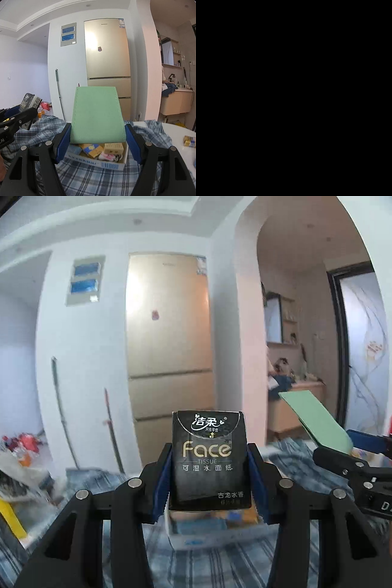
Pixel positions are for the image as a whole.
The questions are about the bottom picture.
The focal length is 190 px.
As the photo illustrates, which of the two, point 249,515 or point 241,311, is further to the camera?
point 241,311

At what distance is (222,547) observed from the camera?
0.204 m

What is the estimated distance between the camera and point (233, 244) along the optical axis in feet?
3.728

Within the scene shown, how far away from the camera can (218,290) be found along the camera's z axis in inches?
58.44

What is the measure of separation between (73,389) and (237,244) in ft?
5.980

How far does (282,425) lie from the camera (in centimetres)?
148.5

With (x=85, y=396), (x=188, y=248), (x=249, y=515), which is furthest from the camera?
(x=188, y=248)

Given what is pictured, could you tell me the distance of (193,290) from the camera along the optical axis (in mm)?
1042

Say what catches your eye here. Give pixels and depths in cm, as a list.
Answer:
- white cardboard box [212,536]: 20.1 cm

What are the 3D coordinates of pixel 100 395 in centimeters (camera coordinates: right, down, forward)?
(-80.0, 1.7, 140.1)

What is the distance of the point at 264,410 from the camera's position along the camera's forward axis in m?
1.394

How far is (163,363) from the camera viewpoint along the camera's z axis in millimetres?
1045

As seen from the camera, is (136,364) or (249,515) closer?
(249,515)

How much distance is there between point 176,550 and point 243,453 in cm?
23.2

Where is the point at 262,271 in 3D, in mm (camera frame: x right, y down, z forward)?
(740, -1413, 1718)

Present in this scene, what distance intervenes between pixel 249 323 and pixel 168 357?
0.666 metres

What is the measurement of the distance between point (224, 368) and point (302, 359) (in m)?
1.186

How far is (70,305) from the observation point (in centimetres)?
120.8
